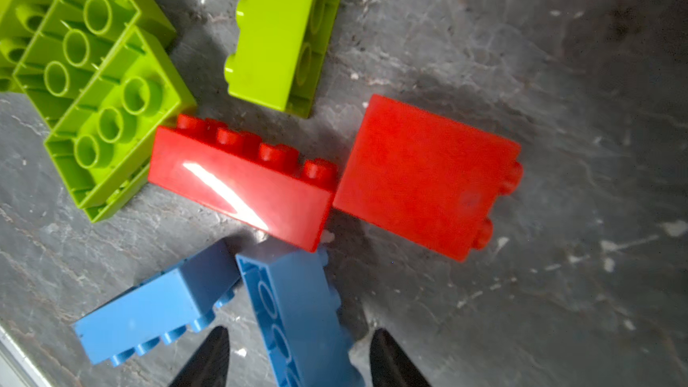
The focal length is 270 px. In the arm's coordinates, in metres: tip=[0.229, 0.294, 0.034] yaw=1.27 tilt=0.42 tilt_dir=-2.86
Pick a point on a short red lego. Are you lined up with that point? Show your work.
Short red lego: at (430, 170)
Spot straight below the gripper: (307, 340)
Error right in the image ≈ 0.034 m
Error up in the image ≈ 0.058 m
Image right, in the arm's axes = (cos(yaw), sin(yaw)) = (cos(1.27), sin(1.27)) = (0.296, 0.955)
Image up, in the arm's axes = (-sin(yaw), cos(yaw)) = (-0.955, 0.296)
Move = error right × image right + error up × image up = 0.034 × (0.296, 0.955) + 0.058 × (-0.955, 0.296) = (-0.045, 0.050) m
New position = tip + move = (0.229, 0.294) + (-0.045, 0.050) = (0.184, 0.344) m
Distance to move = √((-0.045)² + 0.050²) = 0.067 m
Lined up (within 0.02 m)? 0.067 ≥ 0.02, so no
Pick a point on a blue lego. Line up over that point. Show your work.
Blue lego: at (294, 299)
Spot straight below the gripper: (307, 340)
Error right in the image ≈ -0.003 m
Error up in the image ≈ 0.019 m
Image right, in the arm's axes = (cos(yaw), sin(yaw)) = (cos(1.27), sin(1.27)) = (0.296, 0.955)
Image up, in the arm's axes = (-sin(yaw), cos(yaw)) = (-0.955, 0.296)
Move = error right × image right + error up × image up = -0.003 × (0.296, 0.955) + 0.019 × (-0.955, 0.296) = (-0.019, 0.003) m
New position = tip + move = (0.229, 0.294) + (-0.019, 0.003) = (0.210, 0.297) m
Distance to move = √((-0.019)² + 0.003²) = 0.019 m
Already lined up (within 0.02 m)? 0.019 < 0.02, so yes
